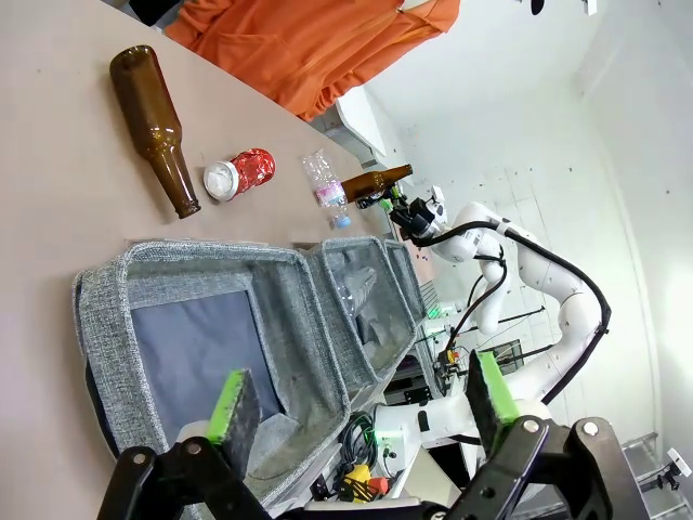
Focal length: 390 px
Q1. In the actual world, the surface at (110, 180) is how far from the surface at (662, 219)?
Options: 334 cm | 227 cm
A1. 334 cm

Q2. In the actual world, the surface at (509, 163) is how far from the surface at (259, 65)?
Options: 521 cm | 308 cm
A2. 308 cm

Q3. In the actual world, the surface at (653, 425) is how far from the surface at (435, 424)?
Options: 220 cm | 675 cm | 126 cm | 386 cm
A3. 386 cm

Q4. Need depth of the surface at (653, 425) from the camera.
Options: 1140 cm | 584 cm | 300 cm
A4. 300 cm

Q5. Would you say the surface at (437, 423) or the surface at (110, 180) is farther from the camera?
Options: the surface at (110, 180) | the surface at (437, 423)
A5. the surface at (437, 423)

